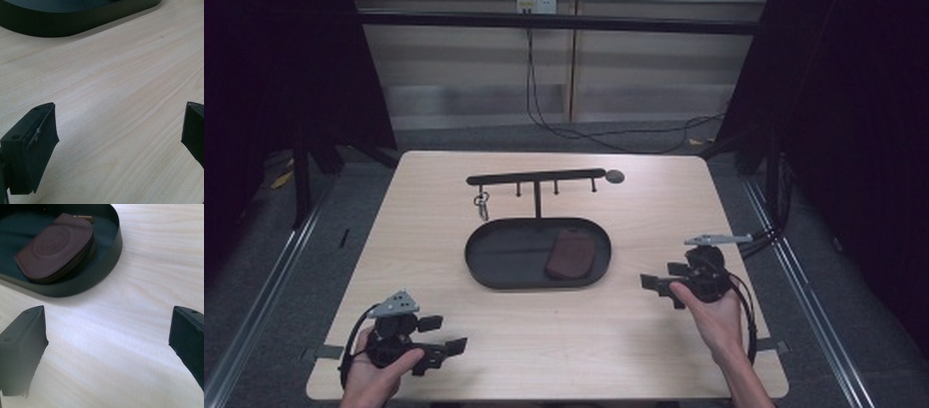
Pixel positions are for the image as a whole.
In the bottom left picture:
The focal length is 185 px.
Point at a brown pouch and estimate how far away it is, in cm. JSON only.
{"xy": [56, 247], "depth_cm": 23.7}
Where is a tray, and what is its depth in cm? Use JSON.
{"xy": [90, 285], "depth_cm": 22.2}
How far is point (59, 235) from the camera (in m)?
0.245
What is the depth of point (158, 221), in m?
0.245
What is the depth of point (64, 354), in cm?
19.7
